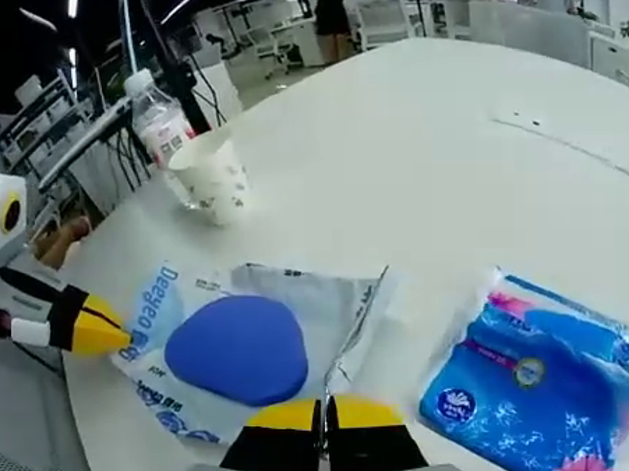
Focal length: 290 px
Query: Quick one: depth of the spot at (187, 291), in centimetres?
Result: ~22.0 cm
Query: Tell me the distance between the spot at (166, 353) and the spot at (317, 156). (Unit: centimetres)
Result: ~25.9 cm
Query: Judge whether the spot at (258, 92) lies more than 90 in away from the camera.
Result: yes
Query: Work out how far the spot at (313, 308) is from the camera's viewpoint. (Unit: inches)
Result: ~7.0 in
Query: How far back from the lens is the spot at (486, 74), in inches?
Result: ~17.4 in
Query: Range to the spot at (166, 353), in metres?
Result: ~0.180 m
